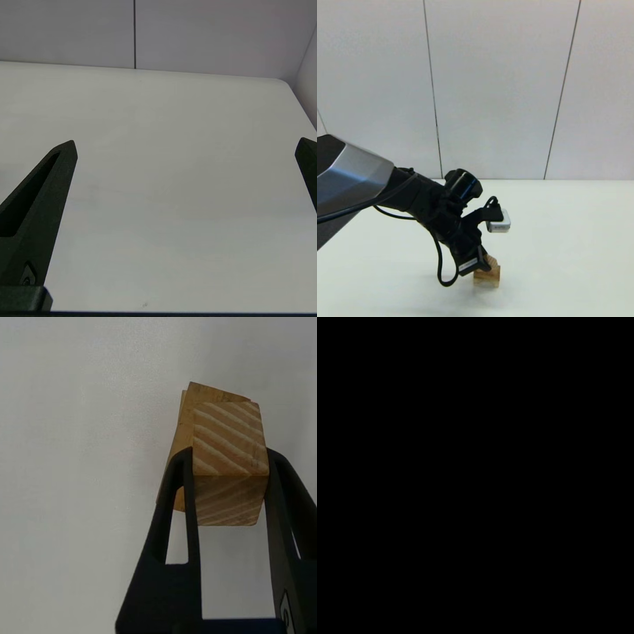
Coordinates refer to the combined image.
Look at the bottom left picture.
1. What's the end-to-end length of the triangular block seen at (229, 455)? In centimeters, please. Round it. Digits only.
5
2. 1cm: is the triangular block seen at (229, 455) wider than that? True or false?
true
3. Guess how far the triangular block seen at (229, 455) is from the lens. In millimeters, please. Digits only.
114
